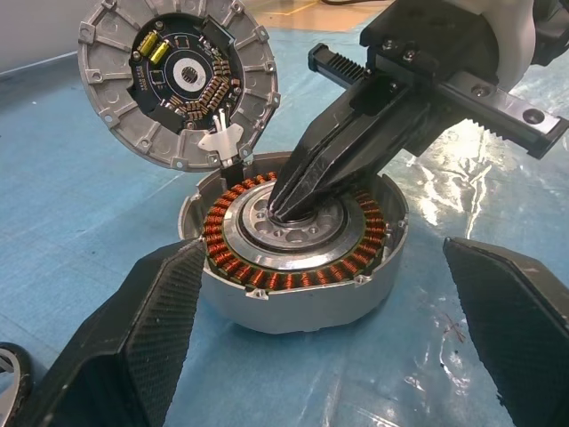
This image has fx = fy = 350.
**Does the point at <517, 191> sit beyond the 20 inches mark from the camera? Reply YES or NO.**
NO

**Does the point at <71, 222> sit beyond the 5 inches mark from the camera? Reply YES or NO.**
YES

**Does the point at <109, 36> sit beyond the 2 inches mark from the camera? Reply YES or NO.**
YES

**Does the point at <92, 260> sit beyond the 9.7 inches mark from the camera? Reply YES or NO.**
NO

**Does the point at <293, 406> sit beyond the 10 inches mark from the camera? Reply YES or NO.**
NO

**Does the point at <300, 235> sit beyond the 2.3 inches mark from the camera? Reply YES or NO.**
YES

